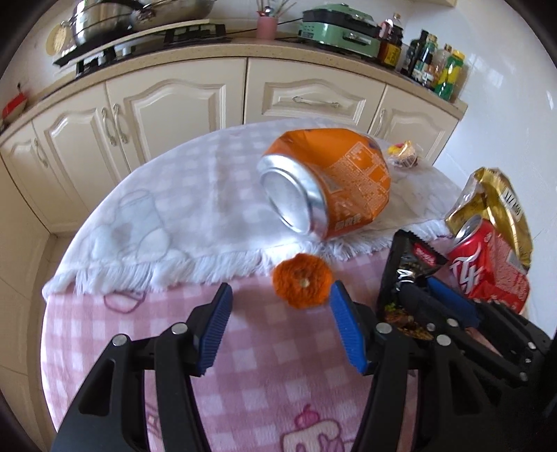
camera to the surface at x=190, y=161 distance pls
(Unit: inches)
7.4 in
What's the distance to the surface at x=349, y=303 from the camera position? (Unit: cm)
9.4 cm
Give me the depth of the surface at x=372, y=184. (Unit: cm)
14.7 cm
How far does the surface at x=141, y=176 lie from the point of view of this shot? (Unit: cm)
17.0 cm
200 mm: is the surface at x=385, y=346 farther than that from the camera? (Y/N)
N
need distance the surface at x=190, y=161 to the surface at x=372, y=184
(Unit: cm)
16.5 cm
